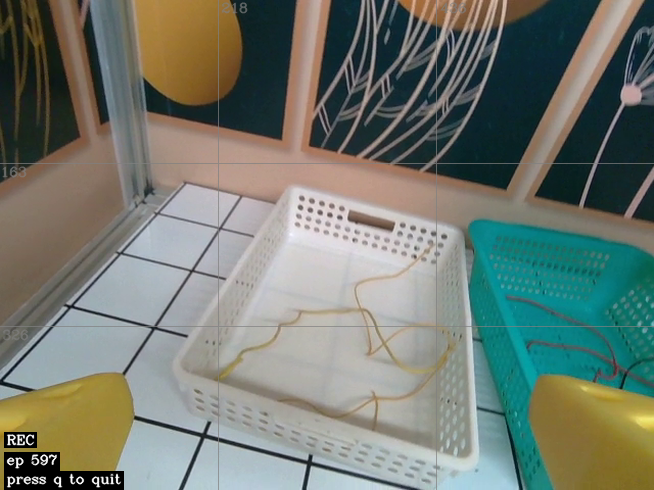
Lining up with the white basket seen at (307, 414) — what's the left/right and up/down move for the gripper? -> 1.6 centimetres left; 18.5 centimetres down
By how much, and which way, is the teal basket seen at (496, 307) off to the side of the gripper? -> 18.5 centimetres right
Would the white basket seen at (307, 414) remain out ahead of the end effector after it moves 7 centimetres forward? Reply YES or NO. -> YES
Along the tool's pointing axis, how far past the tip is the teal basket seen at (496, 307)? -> 30.0 centimetres
